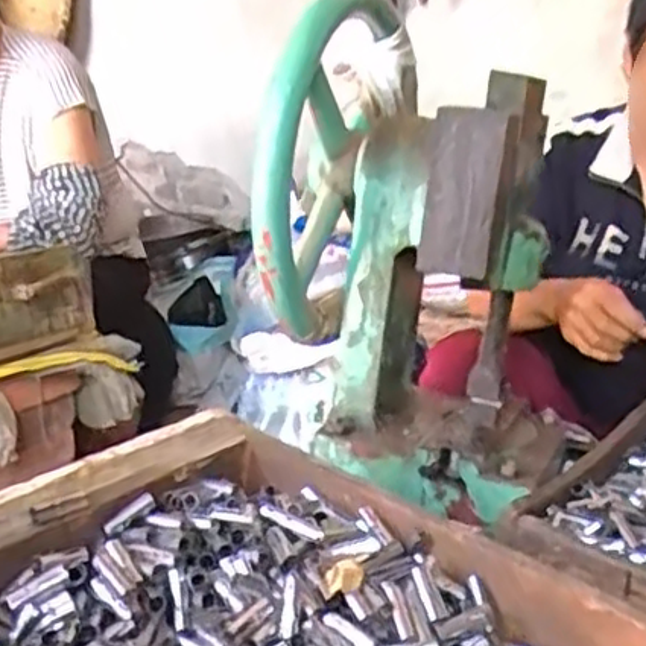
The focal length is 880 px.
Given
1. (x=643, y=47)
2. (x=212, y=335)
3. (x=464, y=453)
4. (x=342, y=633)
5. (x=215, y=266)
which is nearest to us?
(x=342, y=633)

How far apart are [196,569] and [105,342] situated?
2.340ft

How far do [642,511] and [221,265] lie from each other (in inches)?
63.06

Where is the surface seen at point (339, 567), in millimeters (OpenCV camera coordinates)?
(11, 161, 575)

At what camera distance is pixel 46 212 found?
135.8 cm

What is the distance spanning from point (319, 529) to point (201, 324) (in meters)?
1.311

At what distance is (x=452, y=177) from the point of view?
756 mm

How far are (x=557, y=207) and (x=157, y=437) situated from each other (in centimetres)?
81.4

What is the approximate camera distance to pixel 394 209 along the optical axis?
835 millimetres

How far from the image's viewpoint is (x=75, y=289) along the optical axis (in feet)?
3.730

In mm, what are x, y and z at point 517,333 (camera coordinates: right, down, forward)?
(264, 14, 1194)

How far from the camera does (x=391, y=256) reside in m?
0.846

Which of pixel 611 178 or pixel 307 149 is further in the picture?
pixel 611 178

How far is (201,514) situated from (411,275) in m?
0.379

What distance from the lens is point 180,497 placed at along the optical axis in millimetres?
627

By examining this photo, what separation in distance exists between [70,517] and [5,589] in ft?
0.199

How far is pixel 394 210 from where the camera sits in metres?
0.836

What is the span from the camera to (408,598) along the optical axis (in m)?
0.575

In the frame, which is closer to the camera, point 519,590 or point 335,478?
point 519,590

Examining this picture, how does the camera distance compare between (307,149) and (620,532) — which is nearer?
(620,532)

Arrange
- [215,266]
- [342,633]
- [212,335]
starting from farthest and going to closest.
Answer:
[215,266]
[212,335]
[342,633]

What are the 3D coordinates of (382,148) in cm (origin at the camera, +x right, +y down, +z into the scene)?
(5.6, -16.6, 84.1)

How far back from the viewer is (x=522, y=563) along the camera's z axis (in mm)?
596
